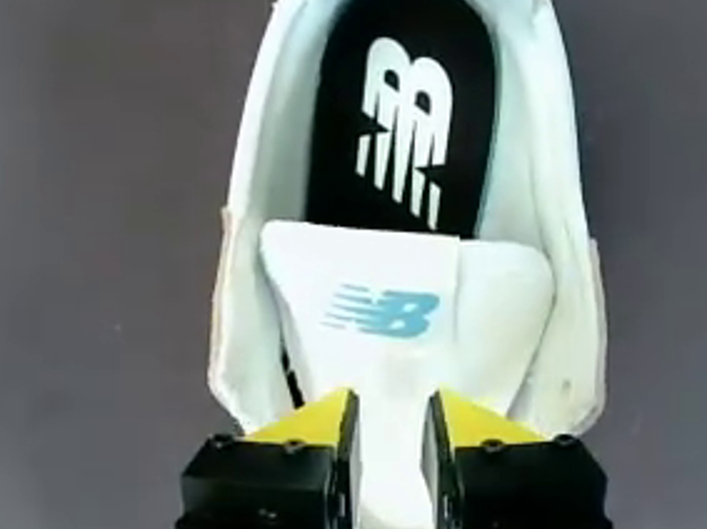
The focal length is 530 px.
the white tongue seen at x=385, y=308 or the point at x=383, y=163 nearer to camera white tongue seen at x=385, y=308
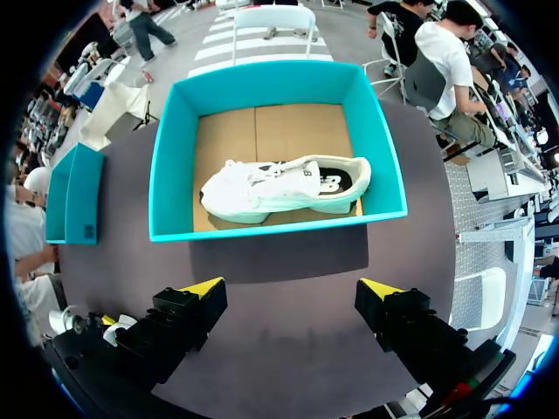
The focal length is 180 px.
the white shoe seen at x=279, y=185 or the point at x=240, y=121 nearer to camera white shoe seen at x=279, y=185
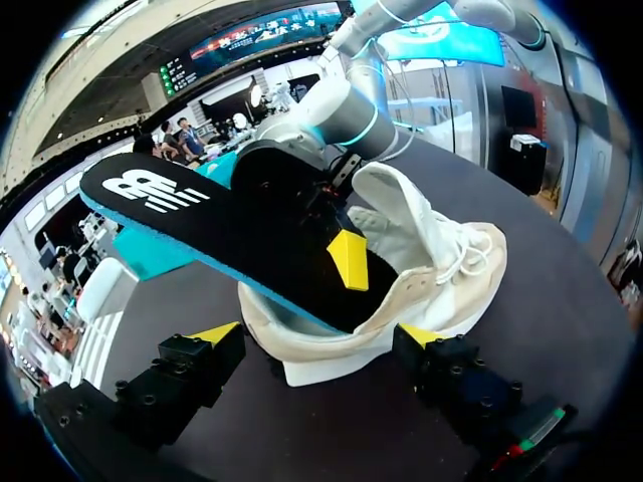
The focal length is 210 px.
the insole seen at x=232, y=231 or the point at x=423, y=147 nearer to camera insole seen at x=232, y=231
